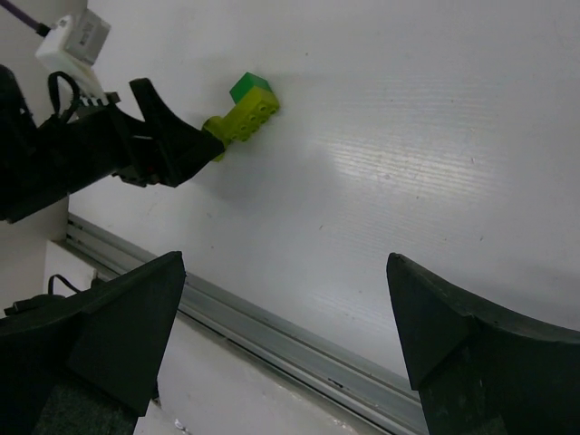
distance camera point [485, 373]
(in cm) 7.0 cm.
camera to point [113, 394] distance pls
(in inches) Around 3.7 in.
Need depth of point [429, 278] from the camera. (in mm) I'd say 110 mm.
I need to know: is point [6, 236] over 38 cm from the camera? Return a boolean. true
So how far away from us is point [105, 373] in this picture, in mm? Looks like 90 mm.
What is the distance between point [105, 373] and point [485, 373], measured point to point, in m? Approximately 0.089 m.
